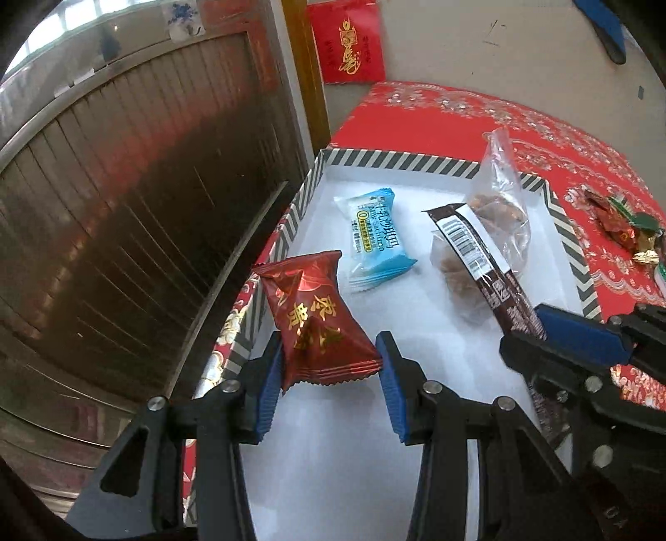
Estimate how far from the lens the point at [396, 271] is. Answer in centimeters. about 16.3 centimeters
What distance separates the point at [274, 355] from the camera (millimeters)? about 98 millimeters
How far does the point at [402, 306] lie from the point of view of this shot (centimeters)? about 15.8 centimeters
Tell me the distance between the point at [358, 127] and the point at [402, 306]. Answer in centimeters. about 28.5 centimeters
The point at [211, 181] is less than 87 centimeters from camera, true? yes
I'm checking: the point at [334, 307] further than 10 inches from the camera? no
